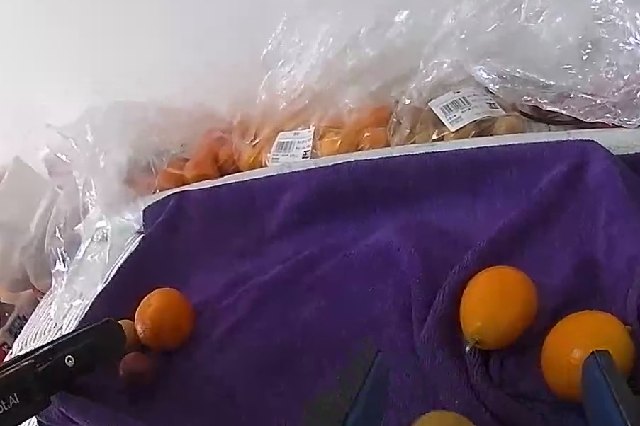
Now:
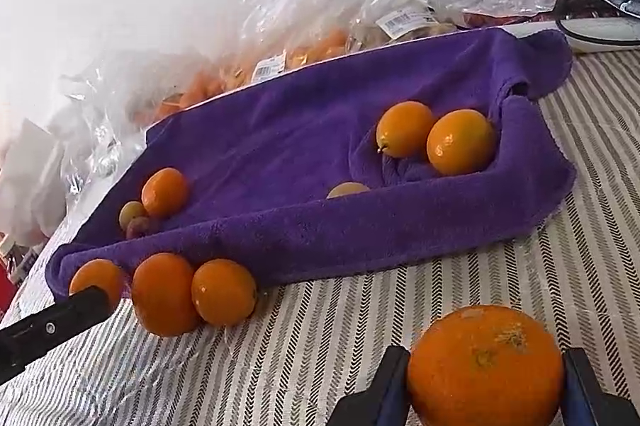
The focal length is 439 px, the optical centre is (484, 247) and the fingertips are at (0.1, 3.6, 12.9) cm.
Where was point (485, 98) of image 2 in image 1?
[589, 256]
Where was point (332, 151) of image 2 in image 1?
[385, 309]
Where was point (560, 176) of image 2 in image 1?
out of view
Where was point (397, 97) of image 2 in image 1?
[469, 233]
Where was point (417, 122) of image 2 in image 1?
[520, 310]
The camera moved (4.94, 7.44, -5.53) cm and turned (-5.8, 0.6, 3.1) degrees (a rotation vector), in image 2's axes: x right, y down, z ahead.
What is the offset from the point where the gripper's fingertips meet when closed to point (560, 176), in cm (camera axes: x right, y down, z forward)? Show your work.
Match in image 1: out of view, so can't triangulate
Depth: about 20.0 cm
Right of the camera = (x - centre x) * depth / focal length = (560 - 484) * 20.0 / 439 = 3.5 cm
Down from the camera = (y - centre y) * depth / focal length = (176 - 247) * 20.0 / 439 = -3.2 cm
Offset = (right, down, depth) - fingertips = (3.5, -3.2, 20.0) - (0.1, 3.6, 12.9) = (3.4, -6.8, 7.1) cm
Between the fingers? no
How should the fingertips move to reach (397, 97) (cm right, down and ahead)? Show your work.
Match in image 1: (469, 233)
Lens distortion: too large to triangulate
Depth: about 29.5 cm
Right of the camera: about -6.1 cm
Down from the camera: about -10.7 cm
Offset = (right, down, depth) - fingertips = (-6.1, -10.7, 29.5) - (0.1, 3.6, 12.9) = (-6.2, -14.3, 16.6) cm
Between the fingers? no
